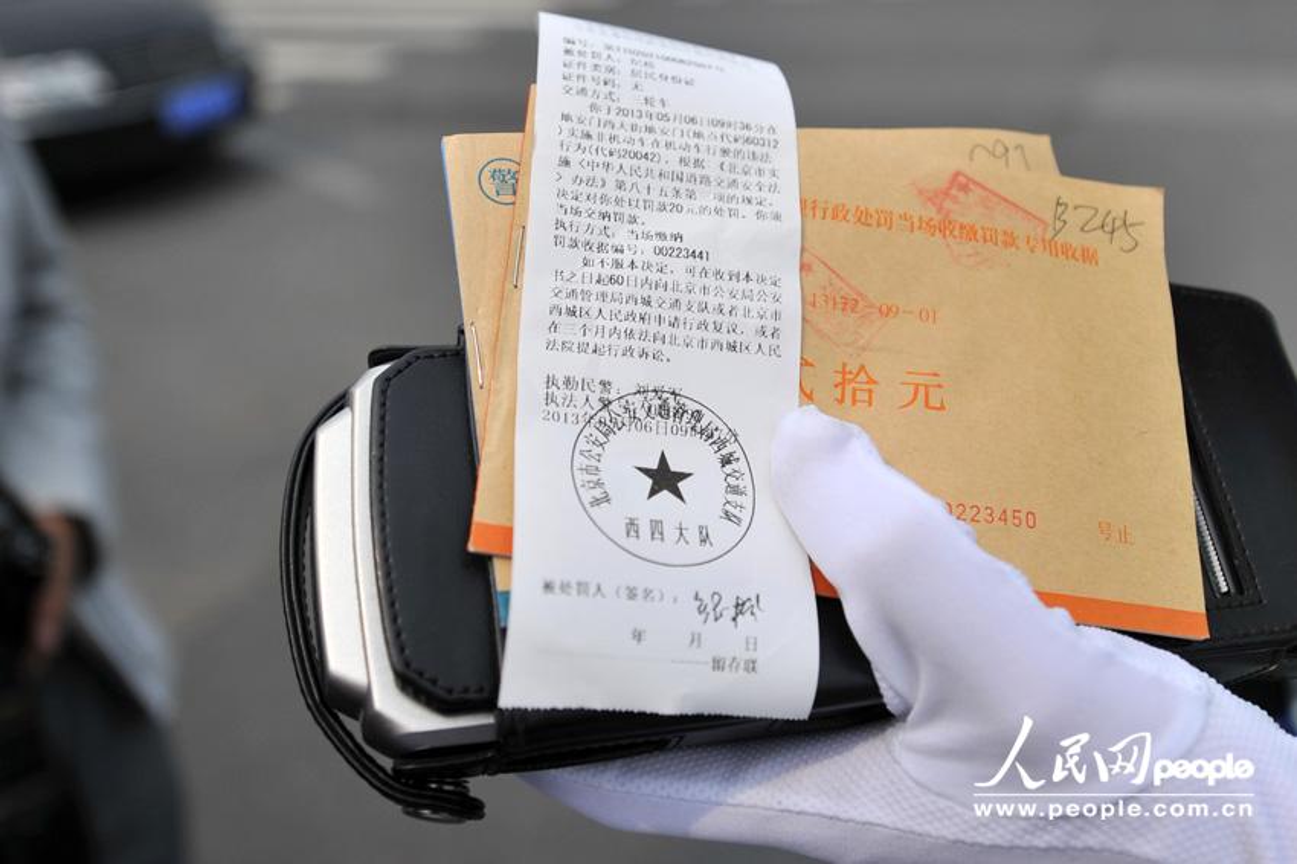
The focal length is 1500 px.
The white printed receipt sits 11.6 in from the camera.
Measured from the camera, the stack of documents is 12.2 in away.
The stack of documents @ (x=882, y=347) and the white printed receipt @ (x=658, y=388) sit about 2.0 in from each other.
The distance from the camera to the surface at (x=537, y=231) is 11.8 in.
The surface at (x=983, y=295) sits 12.5 in from the camera.
Between the surface at (x=983, y=295) and the surface at (x=589, y=182), the distance is 3.4 in.
Looking through the camera, the surface at (x=589, y=182) is about 12.0 in away.
The camera sees the surface at (x=797, y=241) at a depth of 12.3 in.
